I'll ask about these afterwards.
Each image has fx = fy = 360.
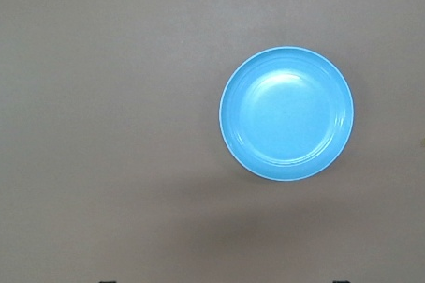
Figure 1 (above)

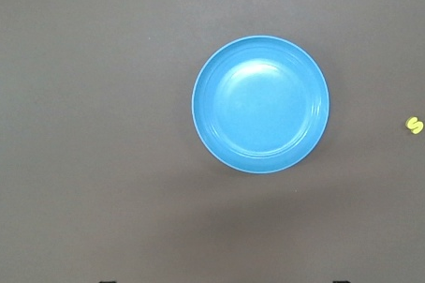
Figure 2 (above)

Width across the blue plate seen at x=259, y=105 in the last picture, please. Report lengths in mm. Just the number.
198
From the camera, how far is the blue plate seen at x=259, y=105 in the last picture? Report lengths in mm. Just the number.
540
